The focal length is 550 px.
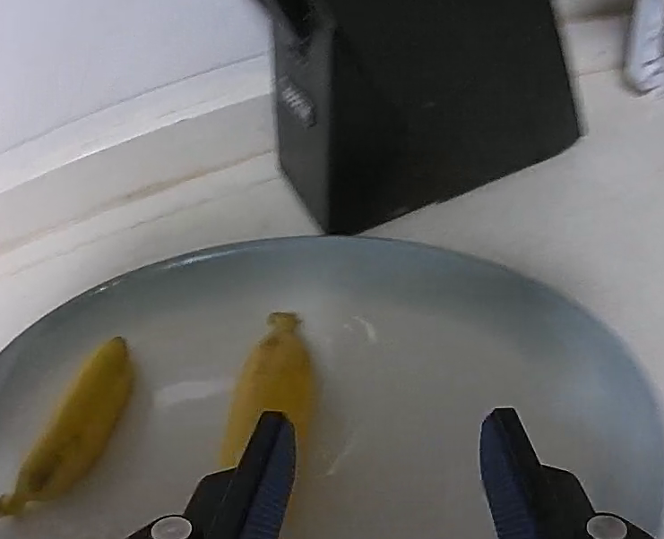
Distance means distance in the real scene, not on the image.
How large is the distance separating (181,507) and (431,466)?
101 mm

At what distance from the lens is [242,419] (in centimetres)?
19.8

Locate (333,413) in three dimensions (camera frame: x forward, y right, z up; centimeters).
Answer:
(22.0, 0.0, -5.8)

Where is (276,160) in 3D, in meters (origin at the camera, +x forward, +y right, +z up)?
(0.352, -0.036, 0.070)

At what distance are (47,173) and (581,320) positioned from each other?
1.047 ft

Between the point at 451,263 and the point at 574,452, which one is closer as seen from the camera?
the point at 574,452

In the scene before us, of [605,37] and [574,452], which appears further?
[605,37]

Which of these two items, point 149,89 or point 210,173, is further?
point 210,173

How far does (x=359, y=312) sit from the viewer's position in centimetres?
24.9

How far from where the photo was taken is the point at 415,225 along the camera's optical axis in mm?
295

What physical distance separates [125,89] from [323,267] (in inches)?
7.00

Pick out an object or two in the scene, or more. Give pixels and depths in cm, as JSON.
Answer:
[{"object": "pale-blue oval plate", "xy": [567, 370], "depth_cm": 20.3}]

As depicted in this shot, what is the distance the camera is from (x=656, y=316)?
229 millimetres

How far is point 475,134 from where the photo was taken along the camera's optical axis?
276 mm

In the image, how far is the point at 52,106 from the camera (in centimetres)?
30.7

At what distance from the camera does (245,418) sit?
0.647 feet

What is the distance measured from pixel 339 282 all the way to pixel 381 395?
58mm

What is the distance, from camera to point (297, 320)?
0.247m
